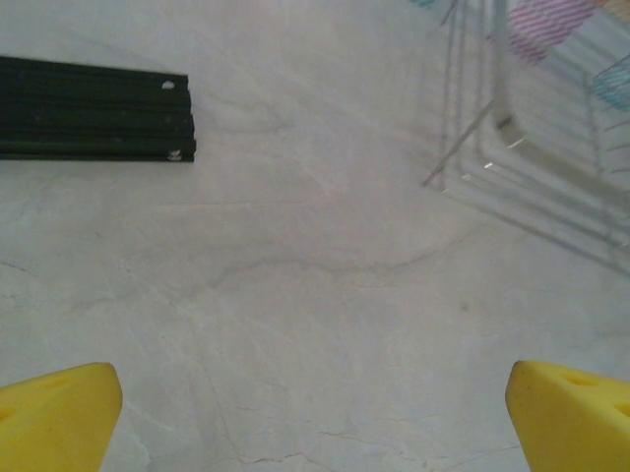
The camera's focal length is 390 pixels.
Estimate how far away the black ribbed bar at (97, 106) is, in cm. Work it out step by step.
Real size ≈ 5.9 cm
Edge pixels: (96, 158), (98, 67)
Size in pixels = √((98 − 96)² + (158 − 67)²) = 91 px
Distance from the camera = focal length × real size / size in pixels = 390 × 5.9 / 91 = 25.3 cm
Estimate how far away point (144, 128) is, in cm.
24.2
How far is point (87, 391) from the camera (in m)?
0.08
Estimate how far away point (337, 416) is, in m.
0.24
